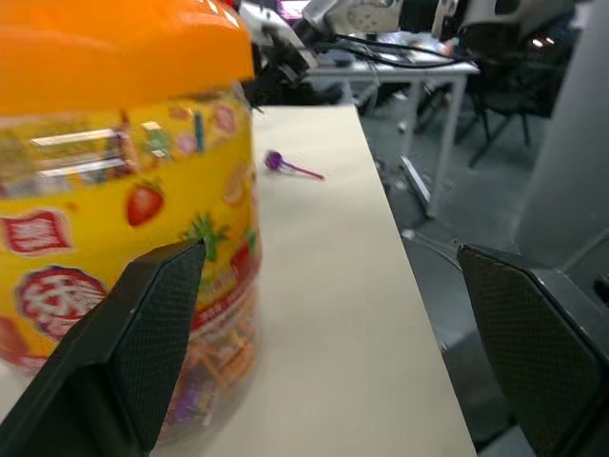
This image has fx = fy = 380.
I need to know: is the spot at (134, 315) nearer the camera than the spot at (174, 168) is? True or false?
True.
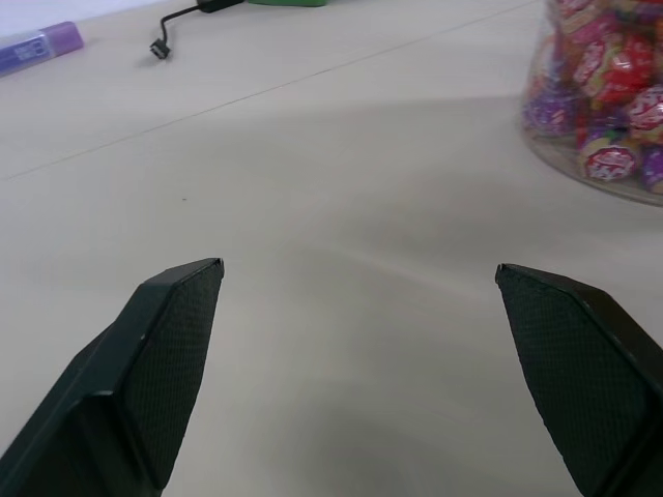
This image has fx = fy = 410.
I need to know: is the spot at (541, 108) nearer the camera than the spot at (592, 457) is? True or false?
False.
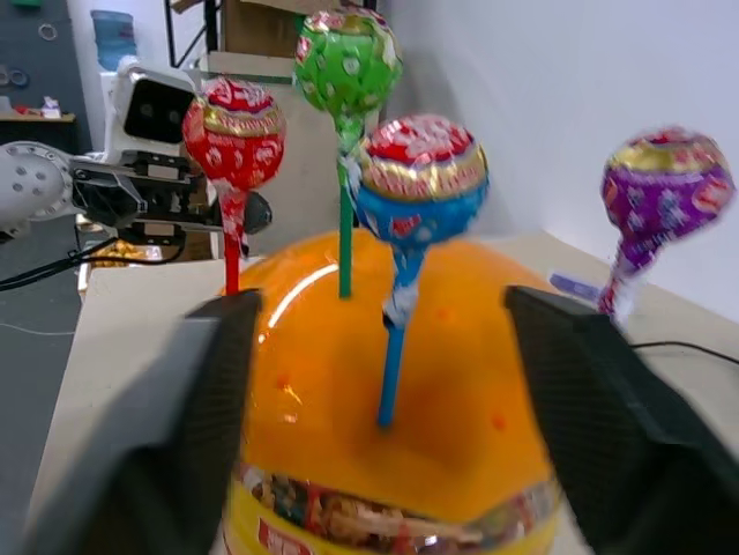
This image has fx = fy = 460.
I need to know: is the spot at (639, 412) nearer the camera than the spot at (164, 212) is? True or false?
True.
